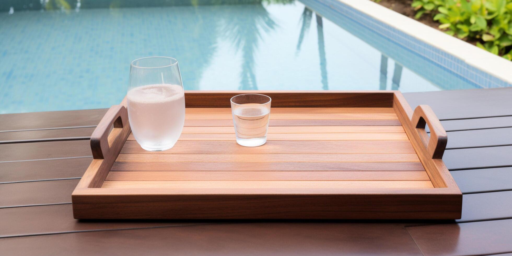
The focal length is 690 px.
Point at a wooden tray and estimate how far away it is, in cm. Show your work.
Pixel: (278, 171)
Endpoints: (84, 174), (441, 155)
Span in the image = sqrt((441 - 84)^2 + (174 - 155)^2) = 358 px
Physical span ≈ 45.4 cm
Distance from the camera = focal length * physical span / span in the image = 690 * 45.4 / 358 = 87.5 cm
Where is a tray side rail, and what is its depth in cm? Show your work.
Pixel: (424, 143)
Endpoints: (398, 91), (460, 200)
Span in the image = sqrt((460 - 398)^2 + (200 - 91)^2) = 125 px
Physical span ≈ 16.3 cm
Distance from the camera = focal length * physical span / span in the image = 690 * 16.3 / 125 = 90.0 cm
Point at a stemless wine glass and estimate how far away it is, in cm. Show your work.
Pixel: (156, 102)
Endpoints: (154, 57), (158, 150)
Span in the image = sqrt((158 - 154)^2 + (150 - 57)^2) = 93 px
Physical span ≈ 12.1 cm
Distance from the camera = focal length * physical span / span in the image = 690 * 12.1 / 93 = 89.8 cm
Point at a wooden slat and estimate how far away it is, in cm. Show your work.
Pixel: (265, 185)
Endpoints: (104, 185), (431, 185)
Span in the image = 431 - 104 = 327 px
Physical span ≈ 39.9 cm
Distance from the camera = focal length * physical span / span in the image = 690 * 39.9 / 327 = 84.2 cm
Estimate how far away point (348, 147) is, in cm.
94.1
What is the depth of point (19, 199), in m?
0.856
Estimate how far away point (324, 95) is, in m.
1.101
